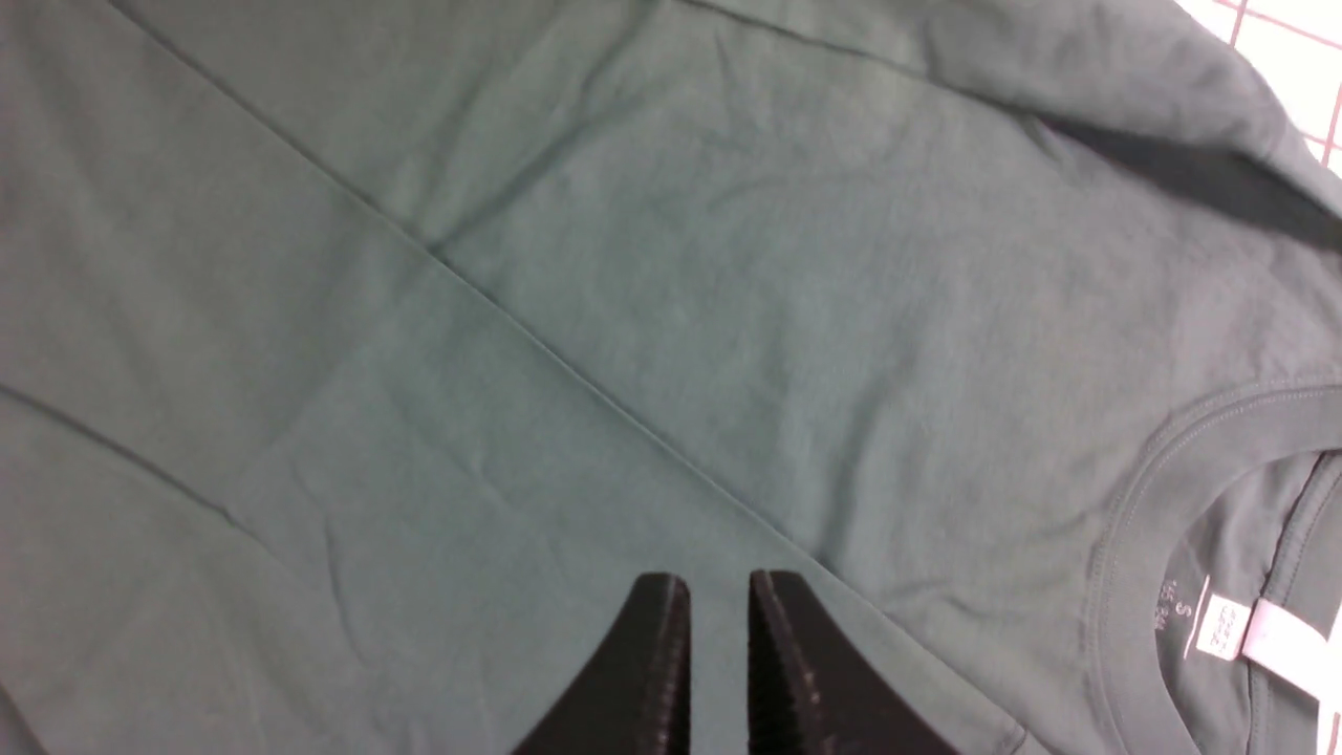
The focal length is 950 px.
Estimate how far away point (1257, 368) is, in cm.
36.0
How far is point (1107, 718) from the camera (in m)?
0.33
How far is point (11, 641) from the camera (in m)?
0.28
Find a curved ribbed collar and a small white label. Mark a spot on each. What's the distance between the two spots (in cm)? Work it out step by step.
Curved ribbed collar: pixel (1131, 515), depth ≈ 34.2 cm
Small white label: pixel (1219, 627), depth ≈ 34.0 cm
Gap across the image ≈ 5.0 cm
Depth gap = 34.2 - 34.0 = 0.2 cm
Total distance = √(gap across the image² + depth gap²) = √(5.0² + 0.2²) = 5.0 cm
